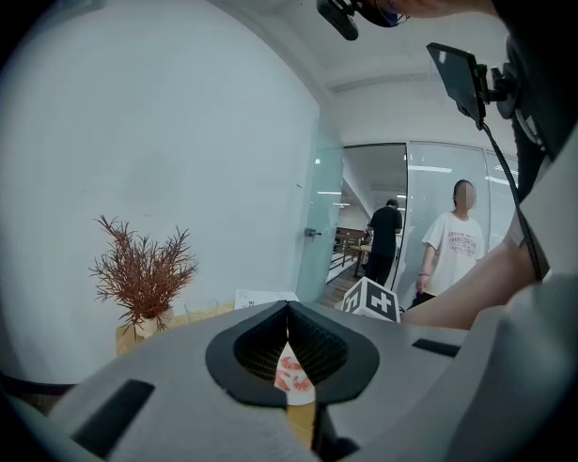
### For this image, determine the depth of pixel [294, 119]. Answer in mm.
1036

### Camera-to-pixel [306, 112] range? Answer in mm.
1148

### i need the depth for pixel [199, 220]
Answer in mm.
622

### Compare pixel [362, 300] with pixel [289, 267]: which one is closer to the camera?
pixel [362, 300]

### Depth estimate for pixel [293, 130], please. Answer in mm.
1045

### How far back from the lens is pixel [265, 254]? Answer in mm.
1017

